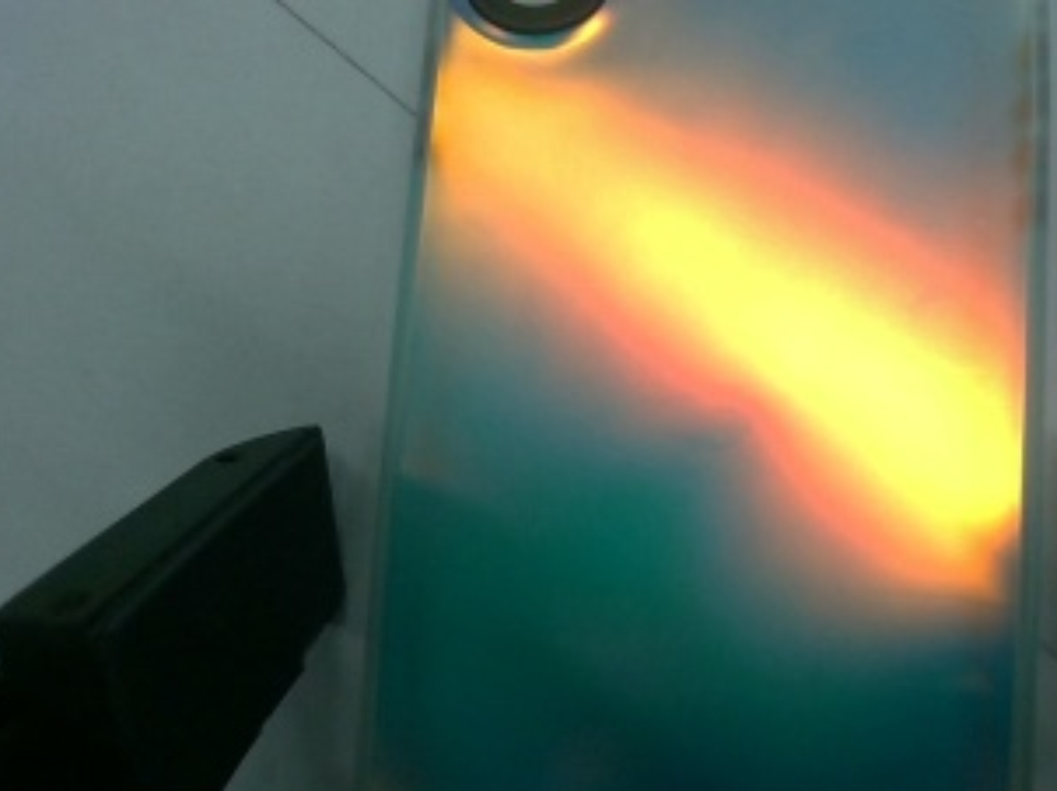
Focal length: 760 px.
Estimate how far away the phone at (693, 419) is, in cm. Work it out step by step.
Actual span ≈ 8.2 cm
Edges: (389, 417), (1040, 422)
Span in pixels = √((1040 − 389)² + (422 − 417)²) = 651 px
Distance from the camera = focal length × actual span / span in pixels = 760 × 8.2 / 651 = 9.6 cm
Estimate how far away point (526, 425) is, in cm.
9.5
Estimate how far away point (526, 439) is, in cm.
9.5
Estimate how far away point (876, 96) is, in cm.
10.0
